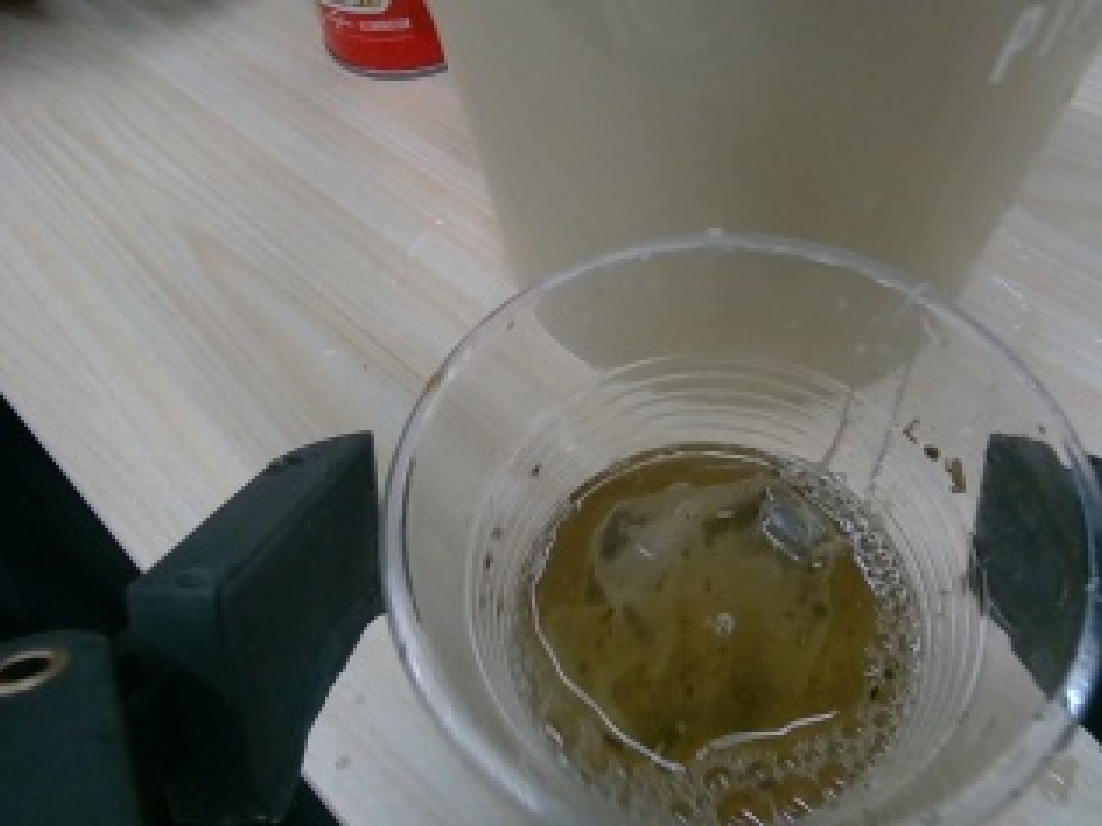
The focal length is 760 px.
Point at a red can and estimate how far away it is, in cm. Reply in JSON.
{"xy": [379, 43], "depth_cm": 26.7}
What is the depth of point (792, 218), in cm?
13.9
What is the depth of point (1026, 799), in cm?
14.2
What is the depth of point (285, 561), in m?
0.07
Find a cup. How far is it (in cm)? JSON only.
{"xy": [837, 124], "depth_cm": 12.1}
